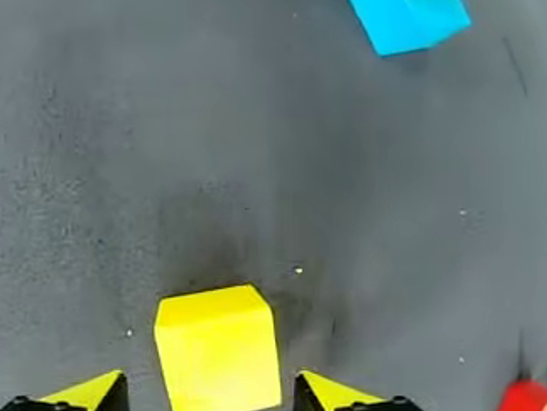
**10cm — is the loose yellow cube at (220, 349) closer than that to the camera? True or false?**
true

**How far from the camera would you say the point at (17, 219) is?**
approx. 9.7cm

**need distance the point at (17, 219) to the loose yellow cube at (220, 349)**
approx. 8.0cm

